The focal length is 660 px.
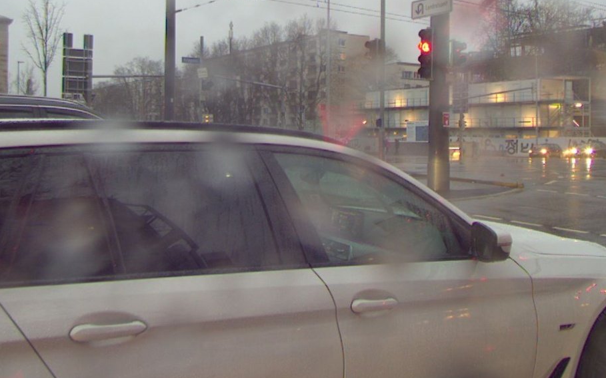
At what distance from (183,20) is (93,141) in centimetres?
2145

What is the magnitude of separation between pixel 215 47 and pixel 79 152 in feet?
70.7

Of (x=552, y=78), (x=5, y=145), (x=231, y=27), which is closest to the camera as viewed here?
(x=5, y=145)

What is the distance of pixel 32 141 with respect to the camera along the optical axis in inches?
75.8

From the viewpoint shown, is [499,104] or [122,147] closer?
[122,147]

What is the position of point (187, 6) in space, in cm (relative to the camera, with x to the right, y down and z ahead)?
(-408, -616, 2240)

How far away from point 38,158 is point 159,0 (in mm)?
21617

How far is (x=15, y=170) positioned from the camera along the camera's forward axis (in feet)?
6.36

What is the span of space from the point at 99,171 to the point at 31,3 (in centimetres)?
2075

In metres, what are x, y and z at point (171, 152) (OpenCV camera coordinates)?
(-0.47, -0.12, 2.30)

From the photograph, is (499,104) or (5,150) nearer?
(5,150)

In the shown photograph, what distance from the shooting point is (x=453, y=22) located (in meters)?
14.6

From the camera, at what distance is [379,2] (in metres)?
15.3

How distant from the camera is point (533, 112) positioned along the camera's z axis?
77390mm

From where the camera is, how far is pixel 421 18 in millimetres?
14880

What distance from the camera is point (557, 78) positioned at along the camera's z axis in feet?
260

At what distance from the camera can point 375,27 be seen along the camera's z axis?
1521cm

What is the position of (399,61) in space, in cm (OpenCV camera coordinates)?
(221, -285, 1532)

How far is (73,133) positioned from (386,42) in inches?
542

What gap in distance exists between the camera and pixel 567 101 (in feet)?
251

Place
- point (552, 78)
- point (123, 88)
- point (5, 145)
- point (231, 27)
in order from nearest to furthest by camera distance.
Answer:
point (5, 145) < point (123, 88) < point (231, 27) < point (552, 78)

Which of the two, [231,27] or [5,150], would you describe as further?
[231,27]

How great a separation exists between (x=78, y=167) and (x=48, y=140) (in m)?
0.14
